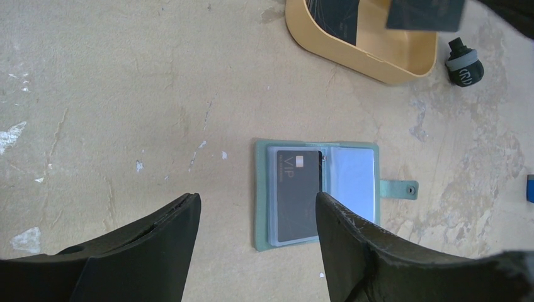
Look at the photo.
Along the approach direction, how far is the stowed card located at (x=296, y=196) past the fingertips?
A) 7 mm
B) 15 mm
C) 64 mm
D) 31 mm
C
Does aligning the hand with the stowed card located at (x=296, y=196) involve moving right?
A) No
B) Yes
B
